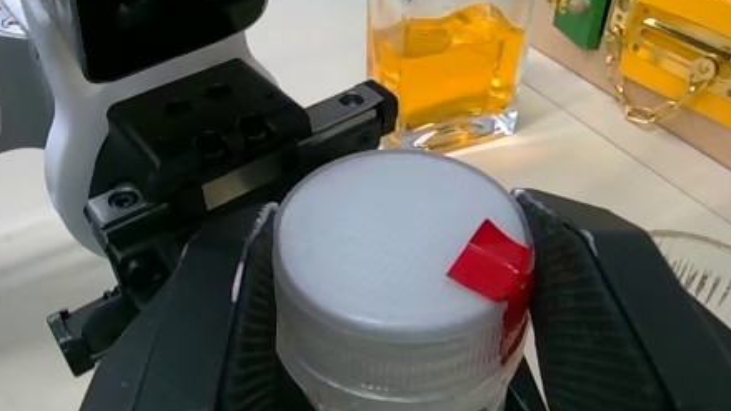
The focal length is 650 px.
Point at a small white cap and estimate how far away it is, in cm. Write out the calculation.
Position in the image: (388, 343)
Opposite edges: (275, 282), (479, 295)
Size in pixels = √((479 − 275)² + (295 − 282)²) = 204 px
Real size ≈ 2.7 cm
Distance = focal length × real size / size in pixels = 650 × 2.7 / 204 = 8.6 cm
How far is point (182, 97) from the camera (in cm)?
14.3
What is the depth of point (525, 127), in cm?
45.0
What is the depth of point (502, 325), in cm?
8.5
